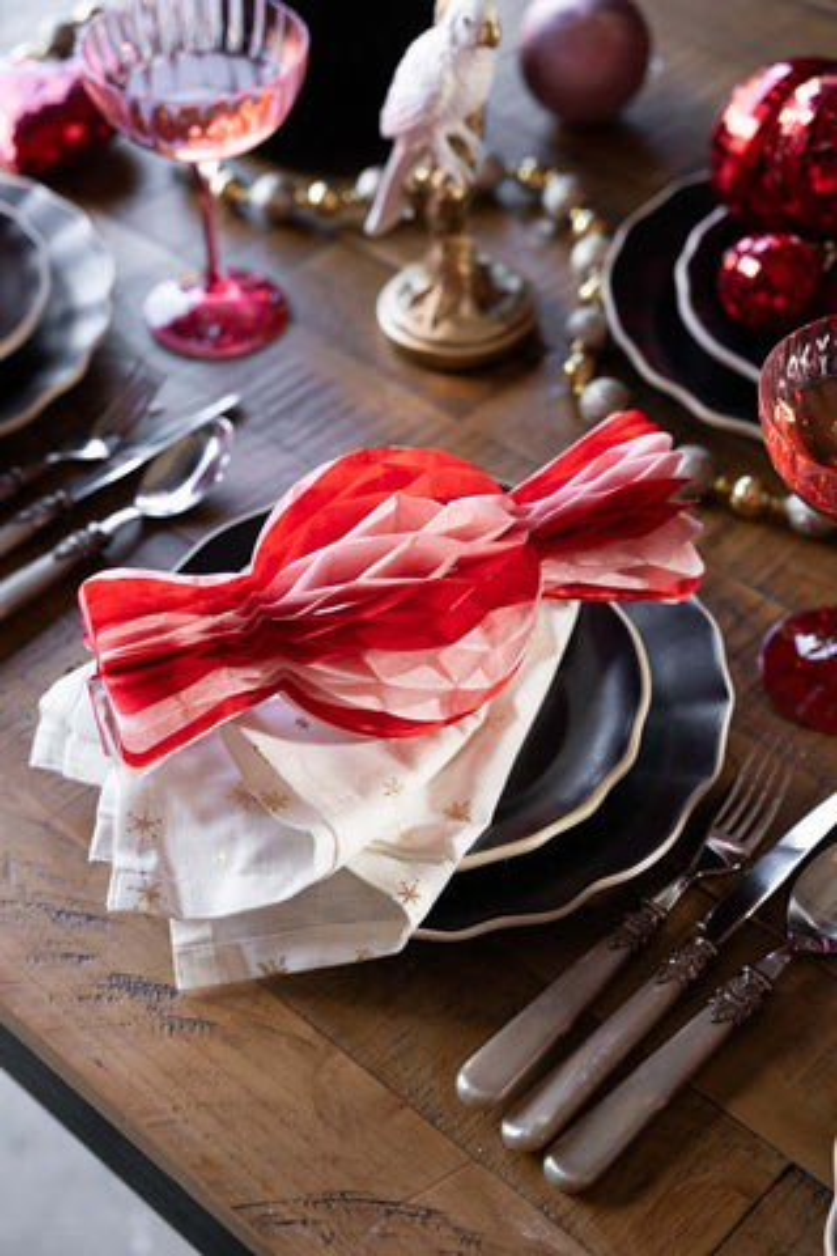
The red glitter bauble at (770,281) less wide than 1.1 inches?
No.
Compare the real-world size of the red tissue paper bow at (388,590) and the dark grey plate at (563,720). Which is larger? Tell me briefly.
The red tissue paper bow comes out bigger.
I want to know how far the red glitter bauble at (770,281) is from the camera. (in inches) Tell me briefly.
48.9 inches from the camera.
